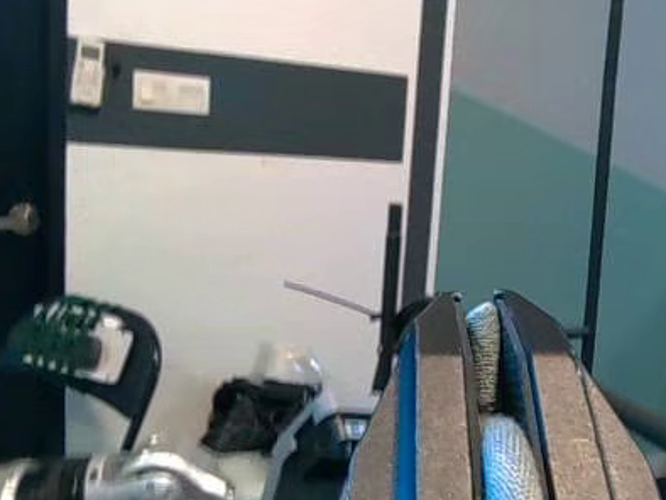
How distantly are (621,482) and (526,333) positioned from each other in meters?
0.026

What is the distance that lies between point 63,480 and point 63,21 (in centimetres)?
121.2

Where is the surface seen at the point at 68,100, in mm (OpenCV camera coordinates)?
(-520, -298, 1410)

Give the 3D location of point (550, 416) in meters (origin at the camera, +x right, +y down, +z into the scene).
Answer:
(0.025, 0.019, 0.075)

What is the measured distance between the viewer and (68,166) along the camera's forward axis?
4.714ft

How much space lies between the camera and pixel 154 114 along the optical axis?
4.784 feet

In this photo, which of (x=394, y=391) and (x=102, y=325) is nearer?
(x=394, y=391)

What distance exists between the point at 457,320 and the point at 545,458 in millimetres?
24

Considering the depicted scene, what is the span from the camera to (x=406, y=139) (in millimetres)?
1616

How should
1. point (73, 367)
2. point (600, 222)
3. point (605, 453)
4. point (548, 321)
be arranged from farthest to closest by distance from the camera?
point (73, 367) → point (600, 222) → point (548, 321) → point (605, 453)

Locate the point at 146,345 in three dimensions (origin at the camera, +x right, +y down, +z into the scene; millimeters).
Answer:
(-315, 162, 1214)

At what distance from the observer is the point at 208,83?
147.3 centimetres

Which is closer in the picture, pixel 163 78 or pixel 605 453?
pixel 605 453

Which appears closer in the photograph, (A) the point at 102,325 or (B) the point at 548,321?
(B) the point at 548,321

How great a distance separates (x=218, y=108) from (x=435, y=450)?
4.842 feet

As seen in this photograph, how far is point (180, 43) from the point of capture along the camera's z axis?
144.5 centimetres

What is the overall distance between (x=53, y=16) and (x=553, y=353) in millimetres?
1488

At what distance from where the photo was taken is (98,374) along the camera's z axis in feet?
4.001

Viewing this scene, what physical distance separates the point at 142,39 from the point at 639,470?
149.0cm

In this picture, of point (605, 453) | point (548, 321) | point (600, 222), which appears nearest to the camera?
point (605, 453)

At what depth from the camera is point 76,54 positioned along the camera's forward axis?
1397 mm

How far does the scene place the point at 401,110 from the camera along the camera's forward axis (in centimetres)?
159.7

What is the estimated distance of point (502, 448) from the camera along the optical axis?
0.074m
